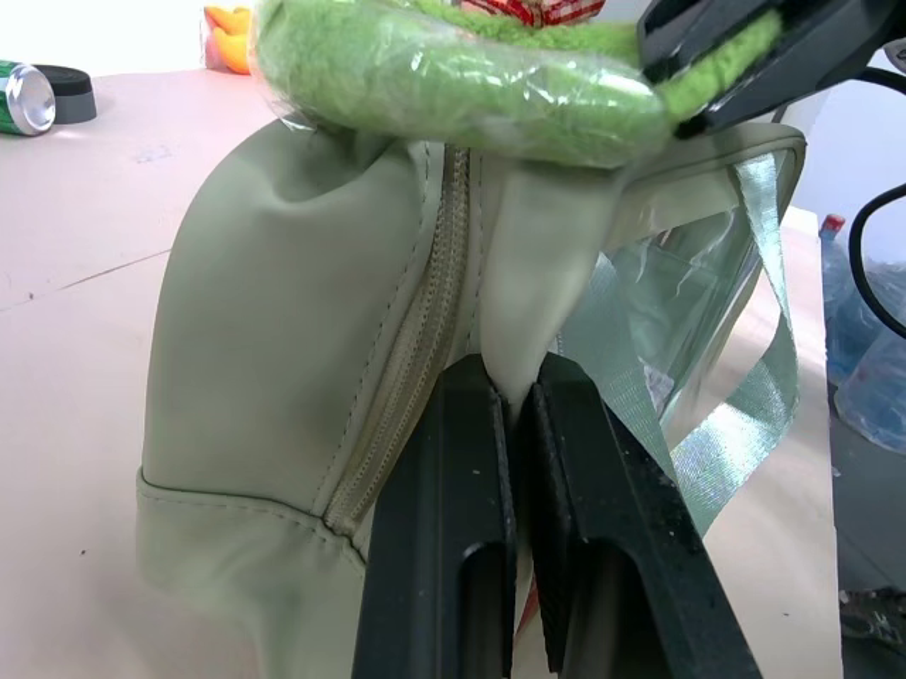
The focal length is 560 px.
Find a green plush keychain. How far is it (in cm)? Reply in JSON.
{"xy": [453, 72], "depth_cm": 6.5}
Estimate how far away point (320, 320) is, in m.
0.097
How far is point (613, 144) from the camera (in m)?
0.066
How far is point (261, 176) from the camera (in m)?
0.102
